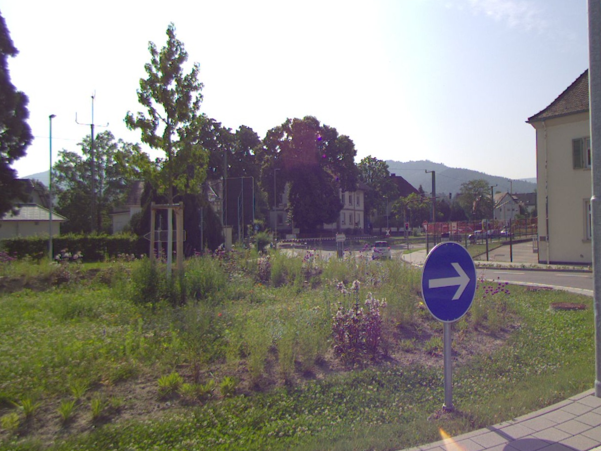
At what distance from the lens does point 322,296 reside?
8782 mm

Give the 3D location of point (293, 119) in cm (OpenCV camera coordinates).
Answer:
(-87, -1513, 7225)

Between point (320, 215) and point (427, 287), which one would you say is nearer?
point (427, 287)

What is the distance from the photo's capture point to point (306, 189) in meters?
73.6

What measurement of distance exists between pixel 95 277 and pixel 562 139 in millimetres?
25928

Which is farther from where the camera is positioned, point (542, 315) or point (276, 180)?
point (276, 180)

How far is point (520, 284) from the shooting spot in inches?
485

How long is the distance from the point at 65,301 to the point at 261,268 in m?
5.39

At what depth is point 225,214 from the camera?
44508mm

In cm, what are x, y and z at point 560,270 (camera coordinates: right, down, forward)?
(1074, 180, 1910)

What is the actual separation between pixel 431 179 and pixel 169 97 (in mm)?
65363

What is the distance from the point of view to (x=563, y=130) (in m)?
27.5

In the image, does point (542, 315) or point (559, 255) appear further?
point (559, 255)

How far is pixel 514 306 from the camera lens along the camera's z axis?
8955 mm

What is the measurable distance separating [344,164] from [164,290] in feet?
217

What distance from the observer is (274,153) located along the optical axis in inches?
2826

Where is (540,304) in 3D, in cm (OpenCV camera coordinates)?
(489, 155, 945)

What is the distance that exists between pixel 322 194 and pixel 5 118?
44.6m

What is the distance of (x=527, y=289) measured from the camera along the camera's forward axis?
11660mm

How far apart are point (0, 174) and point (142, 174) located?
26543mm

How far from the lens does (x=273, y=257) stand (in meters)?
13.3

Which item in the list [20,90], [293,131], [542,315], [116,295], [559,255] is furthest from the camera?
[293,131]

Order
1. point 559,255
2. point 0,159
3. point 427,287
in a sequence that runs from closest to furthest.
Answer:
point 427,287 < point 559,255 < point 0,159
